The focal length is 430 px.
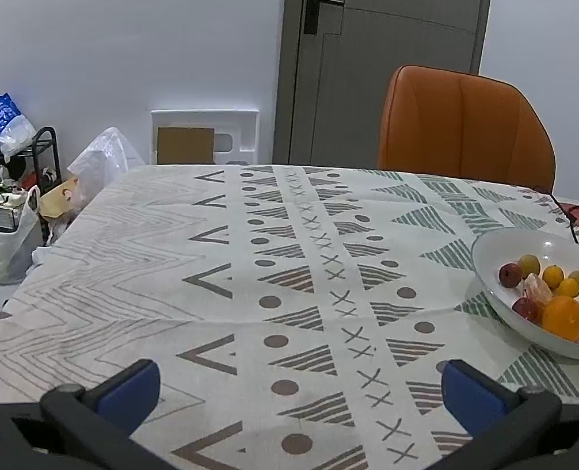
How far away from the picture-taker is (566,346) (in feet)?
0.897

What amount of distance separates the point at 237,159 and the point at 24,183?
0.957 meters

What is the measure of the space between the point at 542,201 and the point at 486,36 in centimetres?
138.8

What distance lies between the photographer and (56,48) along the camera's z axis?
59.92 inches

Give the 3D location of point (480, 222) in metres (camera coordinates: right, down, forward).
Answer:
(0.245, -0.018, 0.512)

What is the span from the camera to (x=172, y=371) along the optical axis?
0.277m

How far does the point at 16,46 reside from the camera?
1.481m

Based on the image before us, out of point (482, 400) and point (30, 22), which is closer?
point (482, 400)

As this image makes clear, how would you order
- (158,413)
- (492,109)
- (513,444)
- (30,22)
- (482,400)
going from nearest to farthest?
(513,444), (482,400), (158,413), (492,109), (30,22)

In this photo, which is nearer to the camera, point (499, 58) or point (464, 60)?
point (499, 58)

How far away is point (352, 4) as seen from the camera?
1.560 meters

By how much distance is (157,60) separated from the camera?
1.615 metres

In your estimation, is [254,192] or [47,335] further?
[254,192]

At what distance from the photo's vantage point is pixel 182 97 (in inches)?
66.82

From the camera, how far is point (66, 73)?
1.583m

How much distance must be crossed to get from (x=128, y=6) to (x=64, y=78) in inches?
16.45

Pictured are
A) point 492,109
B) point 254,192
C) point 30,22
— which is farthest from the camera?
point 30,22

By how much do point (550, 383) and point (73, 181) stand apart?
1.768 meters

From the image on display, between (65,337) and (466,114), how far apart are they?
2.996ft

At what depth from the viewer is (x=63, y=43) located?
1517 mm

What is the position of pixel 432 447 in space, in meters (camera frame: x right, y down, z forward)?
(0.088, 0.131, 0.231)

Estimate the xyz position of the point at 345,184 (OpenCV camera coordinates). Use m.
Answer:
(0.076, -0.070, 0.586)

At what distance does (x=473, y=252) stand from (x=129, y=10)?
5.521ft
